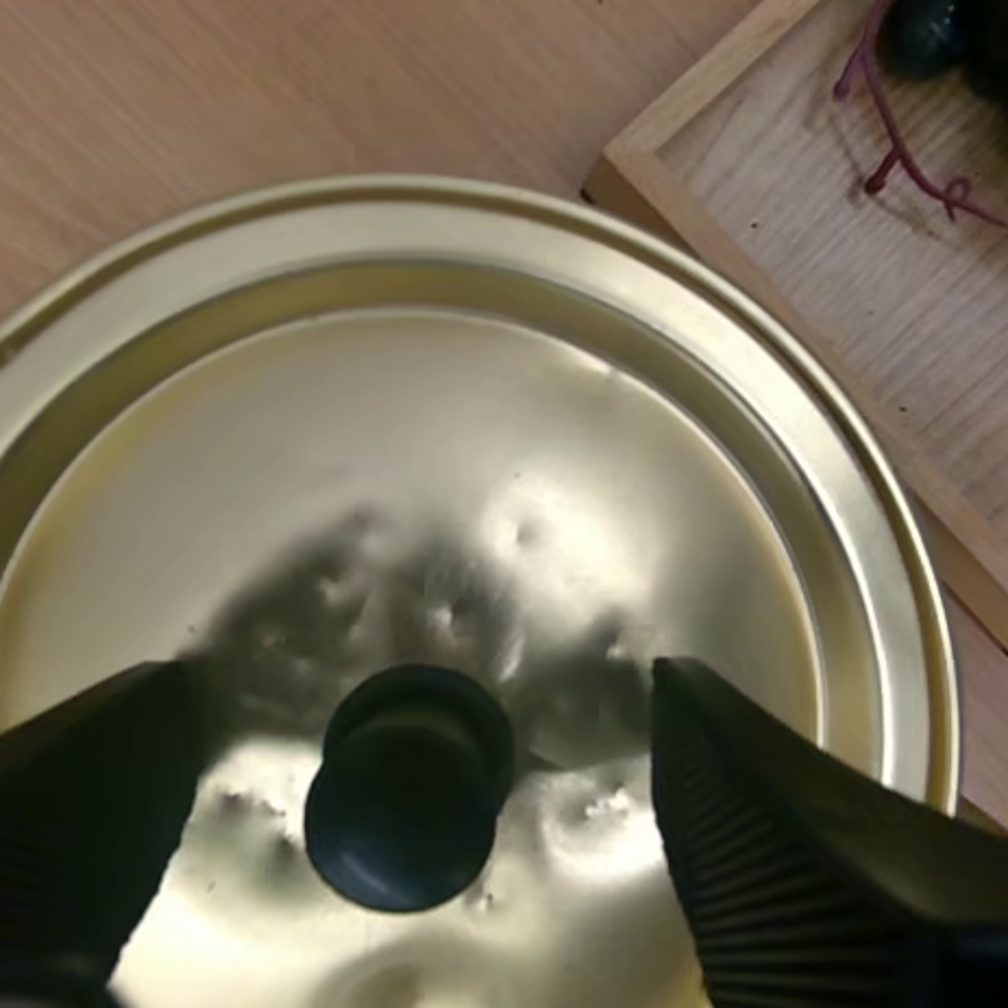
Any idea how wide the black knob is? Round it. Tell me briefly.
The true width of the black knob is 0.02 meters.
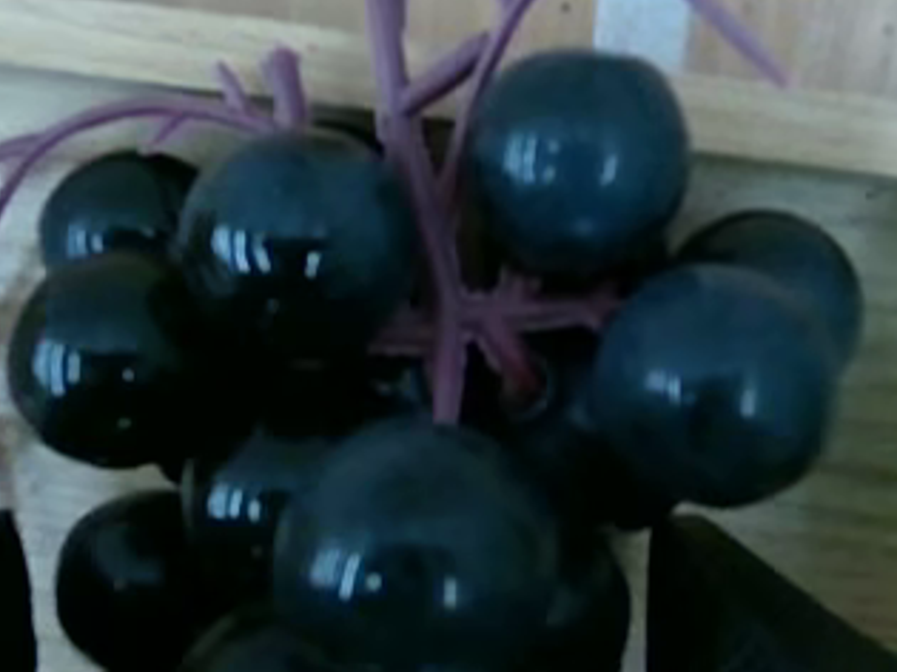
Any idea how wide one of the grapes is? Round it. Answer in a sentence.
The true width of one of the grapes is 0.02 meters.
